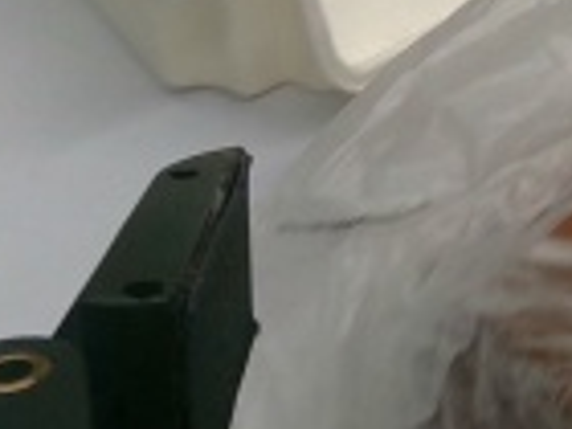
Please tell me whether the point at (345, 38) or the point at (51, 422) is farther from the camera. I'd go with the point at (345, 38).
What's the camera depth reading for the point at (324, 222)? The camera is 7.9 inches from the point at (324, 222).
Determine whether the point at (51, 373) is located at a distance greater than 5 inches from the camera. no
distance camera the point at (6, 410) Somewhere near 2.6 inches.
